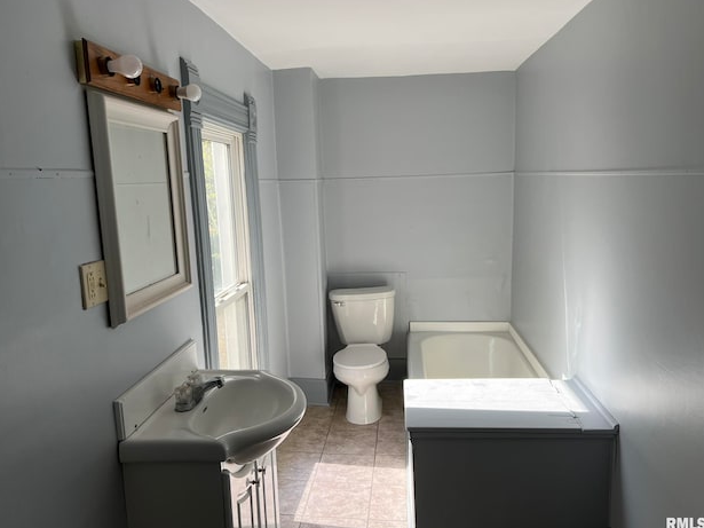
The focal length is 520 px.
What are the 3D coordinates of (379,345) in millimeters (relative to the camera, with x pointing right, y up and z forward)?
(210, -621, 3977)

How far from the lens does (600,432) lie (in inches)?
75.8

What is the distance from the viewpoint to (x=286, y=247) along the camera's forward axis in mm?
3617

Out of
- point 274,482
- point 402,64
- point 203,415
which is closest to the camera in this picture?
point 203,415

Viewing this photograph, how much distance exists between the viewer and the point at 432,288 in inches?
155

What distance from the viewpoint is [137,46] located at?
5.63 ft

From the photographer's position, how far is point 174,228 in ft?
6.25

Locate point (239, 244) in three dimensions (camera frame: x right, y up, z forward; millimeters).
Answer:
(-624, 108, 2896)

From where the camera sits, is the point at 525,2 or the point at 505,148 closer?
the point at 525,2

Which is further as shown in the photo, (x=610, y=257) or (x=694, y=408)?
(x=610, y=257)

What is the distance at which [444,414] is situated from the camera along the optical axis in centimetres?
208

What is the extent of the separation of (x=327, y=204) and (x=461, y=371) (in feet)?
5.11

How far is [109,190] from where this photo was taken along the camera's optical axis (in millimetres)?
1483

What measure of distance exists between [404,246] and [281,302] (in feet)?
3.35

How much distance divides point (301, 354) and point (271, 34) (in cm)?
213

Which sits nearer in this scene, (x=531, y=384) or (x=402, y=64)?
(x=531, y=384)

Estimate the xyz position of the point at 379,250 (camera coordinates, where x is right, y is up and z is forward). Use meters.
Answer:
(0.21, 0.10, 3.91)

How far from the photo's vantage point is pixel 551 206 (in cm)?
277

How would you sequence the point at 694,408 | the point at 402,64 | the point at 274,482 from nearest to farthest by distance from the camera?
the point at 694,408, the point at 274,482, the point at 402,64

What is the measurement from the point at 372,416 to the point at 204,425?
1851 mm

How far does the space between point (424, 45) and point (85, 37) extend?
1.96m

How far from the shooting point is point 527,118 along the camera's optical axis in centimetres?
331

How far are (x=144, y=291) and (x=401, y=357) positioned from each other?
2.68 m
